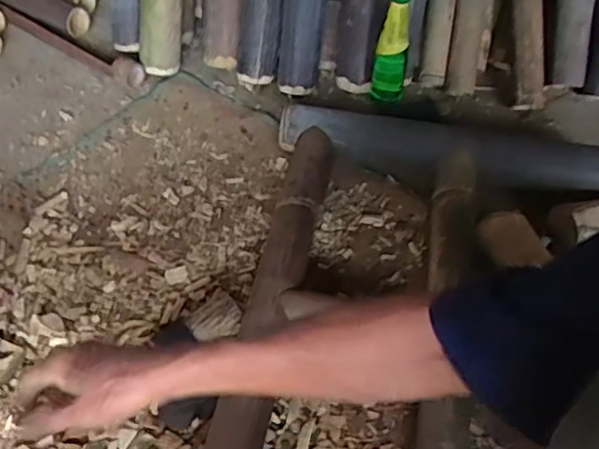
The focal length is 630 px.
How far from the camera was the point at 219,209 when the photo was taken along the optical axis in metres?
0.903

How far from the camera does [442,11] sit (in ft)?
3.419

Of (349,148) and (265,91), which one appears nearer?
(349,148)

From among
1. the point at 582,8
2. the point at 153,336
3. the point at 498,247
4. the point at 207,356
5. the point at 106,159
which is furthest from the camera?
the point at 582,8

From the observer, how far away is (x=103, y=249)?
2.774 feet

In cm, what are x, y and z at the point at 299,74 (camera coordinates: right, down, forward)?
(0.0, -24.7, 102.2)

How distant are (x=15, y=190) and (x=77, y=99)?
23.7cm

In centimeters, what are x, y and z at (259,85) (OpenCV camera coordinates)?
(-6.9, -23.8, 107.1)

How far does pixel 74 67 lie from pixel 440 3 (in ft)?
2.090

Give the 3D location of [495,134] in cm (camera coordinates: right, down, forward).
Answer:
(30.1, -13.8, 96.4)

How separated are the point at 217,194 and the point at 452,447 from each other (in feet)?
1.583

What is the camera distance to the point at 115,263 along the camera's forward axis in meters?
0.830

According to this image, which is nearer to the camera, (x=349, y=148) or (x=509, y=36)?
(x=349, y=148)

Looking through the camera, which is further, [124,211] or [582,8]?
[582,8]

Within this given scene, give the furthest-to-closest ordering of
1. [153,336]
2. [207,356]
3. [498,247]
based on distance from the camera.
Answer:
[498,247] > [153,336] > [207,356]

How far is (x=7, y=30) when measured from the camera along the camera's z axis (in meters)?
1.135

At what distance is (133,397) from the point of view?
1.657 ft

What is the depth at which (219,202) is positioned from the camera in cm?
91.2

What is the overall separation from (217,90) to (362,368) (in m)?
0.727

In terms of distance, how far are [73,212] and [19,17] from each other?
490 millimetres

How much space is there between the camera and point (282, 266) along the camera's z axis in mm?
788

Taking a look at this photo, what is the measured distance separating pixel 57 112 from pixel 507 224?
0.732m

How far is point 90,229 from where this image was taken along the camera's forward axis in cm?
86.6
